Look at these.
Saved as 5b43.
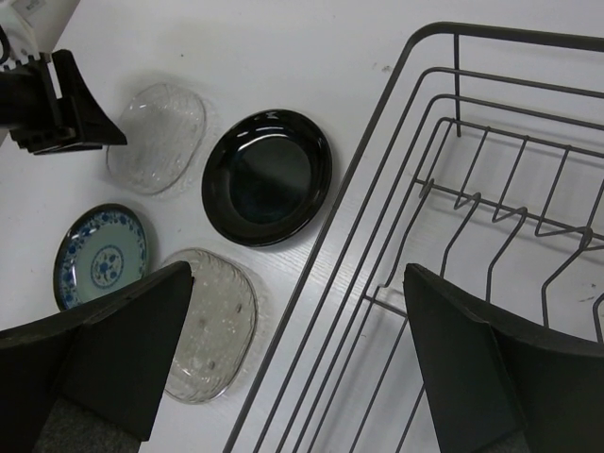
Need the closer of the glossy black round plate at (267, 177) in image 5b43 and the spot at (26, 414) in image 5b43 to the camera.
the spot at (26, 414) in image 5b43
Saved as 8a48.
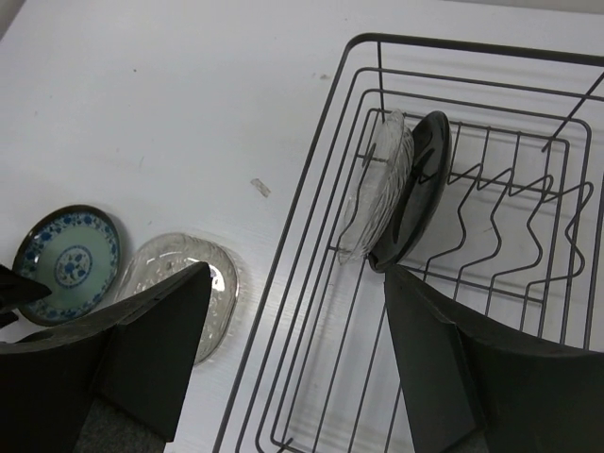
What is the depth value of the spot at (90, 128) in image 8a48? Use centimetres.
52.2 cm
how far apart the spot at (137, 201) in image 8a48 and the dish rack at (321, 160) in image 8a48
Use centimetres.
24.0 cm
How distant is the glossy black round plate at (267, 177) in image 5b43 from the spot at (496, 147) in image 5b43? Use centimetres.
22.1 cm
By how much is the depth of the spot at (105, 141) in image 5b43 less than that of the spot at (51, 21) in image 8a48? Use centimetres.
17.2 cm
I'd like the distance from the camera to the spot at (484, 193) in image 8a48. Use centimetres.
39.3 cm
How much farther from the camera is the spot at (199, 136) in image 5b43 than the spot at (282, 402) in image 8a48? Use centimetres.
8.2 cm
